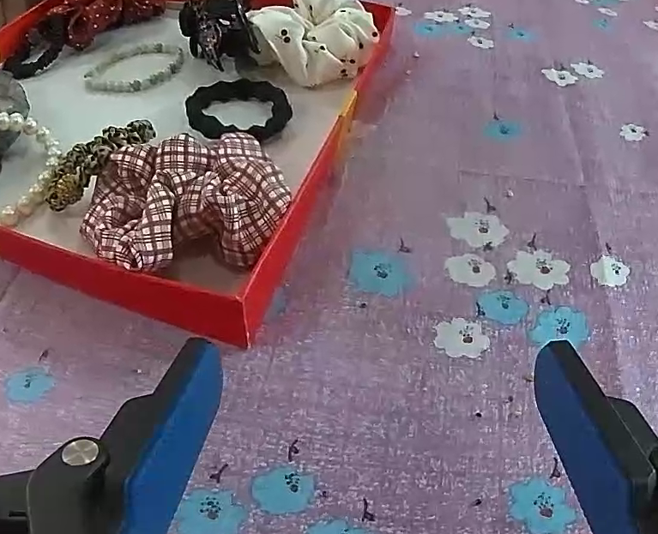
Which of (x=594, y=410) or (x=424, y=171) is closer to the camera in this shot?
(x=594, y=410)

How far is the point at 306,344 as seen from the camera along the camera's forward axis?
19.1 centimetres

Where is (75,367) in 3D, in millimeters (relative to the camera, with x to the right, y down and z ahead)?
(-95, 39, 179)

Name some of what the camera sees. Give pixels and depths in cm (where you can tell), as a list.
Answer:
- pearl strand (32, 165)
- black scrunchie (239, 111): 28.0 cm
- red tray (147, 291): 17.7 cm
- pale bead bracelet (135, 68)
- white scrunchie (315, 33): 29.7 cm
- red plaid scrunchie (186, 207): 18.8 cm

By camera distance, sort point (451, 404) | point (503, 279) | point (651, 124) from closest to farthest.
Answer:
point (451, 404) < point (503, 279) < point (651, 124)

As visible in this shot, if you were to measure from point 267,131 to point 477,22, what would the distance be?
23.7 cm

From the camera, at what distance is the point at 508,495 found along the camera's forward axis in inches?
6.00

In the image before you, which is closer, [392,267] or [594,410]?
[594,410]

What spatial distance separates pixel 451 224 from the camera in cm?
23.3

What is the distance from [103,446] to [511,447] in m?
0.134

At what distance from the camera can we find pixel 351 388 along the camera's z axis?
0.591 ft

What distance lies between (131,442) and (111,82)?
26.8cm

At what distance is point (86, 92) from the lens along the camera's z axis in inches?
11.29

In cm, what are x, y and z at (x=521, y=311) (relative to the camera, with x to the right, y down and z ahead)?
(7.6, 1.9, 20.1)

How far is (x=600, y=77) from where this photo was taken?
13.08 inches

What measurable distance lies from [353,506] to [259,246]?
0.321ft

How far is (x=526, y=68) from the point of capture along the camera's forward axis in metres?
0.337

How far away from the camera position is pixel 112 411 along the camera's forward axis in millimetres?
169
